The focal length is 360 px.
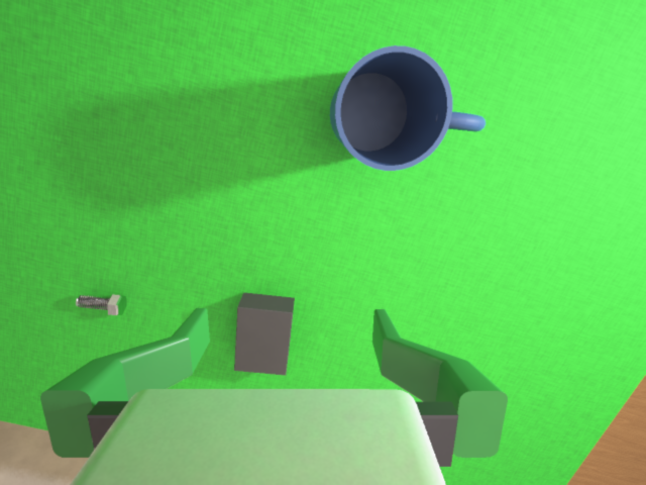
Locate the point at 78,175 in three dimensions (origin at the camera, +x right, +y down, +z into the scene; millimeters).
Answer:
(-213, -59, 317)

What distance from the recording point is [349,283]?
1.161 feet

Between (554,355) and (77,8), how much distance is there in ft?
1.755

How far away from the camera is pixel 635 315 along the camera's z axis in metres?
0.370

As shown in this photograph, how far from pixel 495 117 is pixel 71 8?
1.133 feet

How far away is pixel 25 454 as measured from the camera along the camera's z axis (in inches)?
26.18

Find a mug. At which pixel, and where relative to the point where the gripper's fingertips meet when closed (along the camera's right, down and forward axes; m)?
(396, 108), offset (0.073, -0.144, 0.150)

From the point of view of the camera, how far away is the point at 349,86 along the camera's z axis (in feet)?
0.959

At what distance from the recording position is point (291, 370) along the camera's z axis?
38.6 cm

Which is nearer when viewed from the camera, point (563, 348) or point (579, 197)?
point (579, 197)

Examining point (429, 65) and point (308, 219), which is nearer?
point (429, 65)

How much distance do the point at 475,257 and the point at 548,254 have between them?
69 millimetres

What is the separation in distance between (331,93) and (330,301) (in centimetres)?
19.1

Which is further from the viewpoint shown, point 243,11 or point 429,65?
point 243,11

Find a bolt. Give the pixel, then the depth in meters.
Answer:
(104,303), 0.343 meters

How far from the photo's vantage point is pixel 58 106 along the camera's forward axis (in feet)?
0.979

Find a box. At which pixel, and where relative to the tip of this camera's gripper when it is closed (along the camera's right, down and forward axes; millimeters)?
[263, 333], offset (-42, 50, 187)

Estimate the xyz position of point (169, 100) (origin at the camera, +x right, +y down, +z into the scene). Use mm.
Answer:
(-126, -116, 298)

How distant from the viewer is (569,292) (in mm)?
360

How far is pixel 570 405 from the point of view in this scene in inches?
16.00
